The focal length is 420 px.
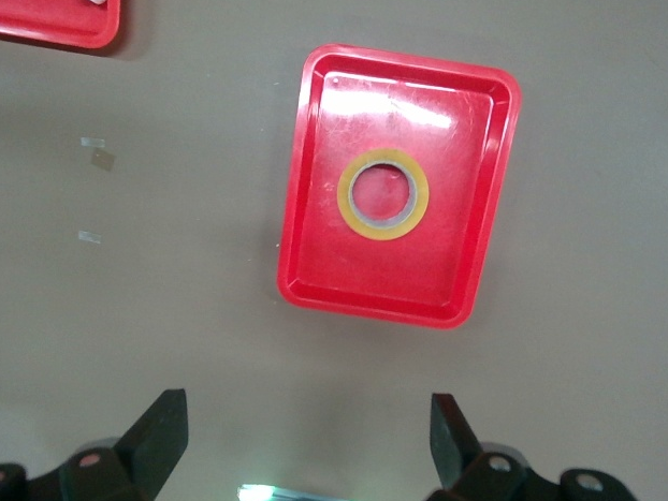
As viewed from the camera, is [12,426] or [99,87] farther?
[12,426]

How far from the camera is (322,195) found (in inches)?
21.90

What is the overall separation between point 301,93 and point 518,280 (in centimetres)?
37.7

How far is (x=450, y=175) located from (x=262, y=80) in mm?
270

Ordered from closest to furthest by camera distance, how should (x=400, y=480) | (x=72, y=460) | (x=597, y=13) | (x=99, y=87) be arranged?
(x=72, y=460)
(x=597, y=13)
(x=99, y=87)
(x=400, y=480)

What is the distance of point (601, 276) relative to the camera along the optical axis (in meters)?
0.556

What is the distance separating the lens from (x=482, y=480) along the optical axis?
98 millimetres

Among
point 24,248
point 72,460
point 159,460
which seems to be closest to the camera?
point 72,460

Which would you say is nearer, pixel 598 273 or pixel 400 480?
pixel 598 273

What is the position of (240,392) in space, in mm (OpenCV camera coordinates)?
(-142, 214, 626)

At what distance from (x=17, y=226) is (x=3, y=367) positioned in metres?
0.227

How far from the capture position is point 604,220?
0.540m

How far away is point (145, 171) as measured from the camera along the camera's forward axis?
0.561m

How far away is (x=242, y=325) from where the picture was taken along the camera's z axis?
0.603 m

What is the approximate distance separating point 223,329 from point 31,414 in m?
0.351

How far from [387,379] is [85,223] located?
48.3 cm

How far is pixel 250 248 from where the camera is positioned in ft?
1.892

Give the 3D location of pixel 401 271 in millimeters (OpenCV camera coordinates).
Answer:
(92, 30, 573)

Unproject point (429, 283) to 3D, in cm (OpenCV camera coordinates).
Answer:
(13.1, 4.6, 57.4)

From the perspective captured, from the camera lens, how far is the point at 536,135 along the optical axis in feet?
1.713

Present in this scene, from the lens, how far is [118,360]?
0.626 m

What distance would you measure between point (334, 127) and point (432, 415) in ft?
1.471

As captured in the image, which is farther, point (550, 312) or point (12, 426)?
point (12, 426)
